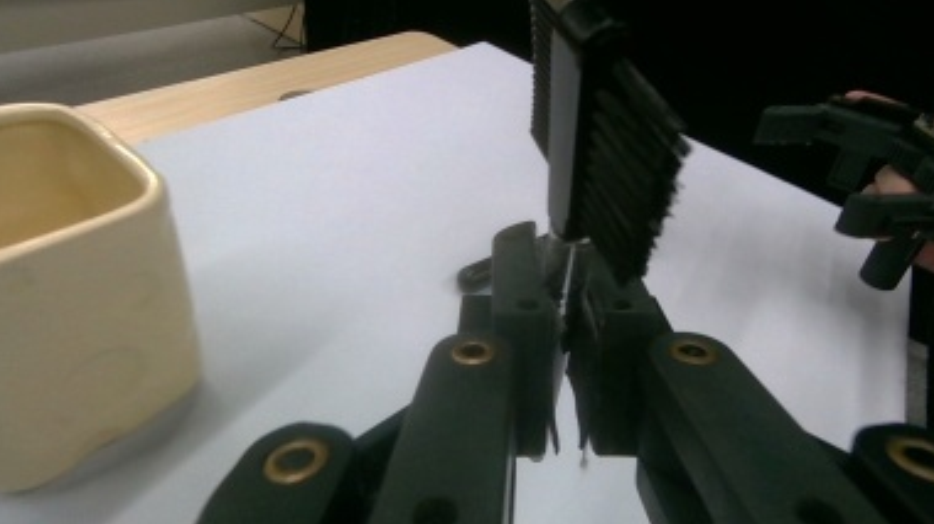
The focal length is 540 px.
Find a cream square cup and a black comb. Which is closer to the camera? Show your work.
Cream square cup: at (89, 360), depth ≈ 17.9 cm
Black comb: at (608, 129), depth ≈ 6.9 cm
Compare the depths: 6.9 < 17.9
Closer to the camera: black comb
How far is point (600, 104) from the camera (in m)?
0.070
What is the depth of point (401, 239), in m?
0.346
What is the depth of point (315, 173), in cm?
38.0
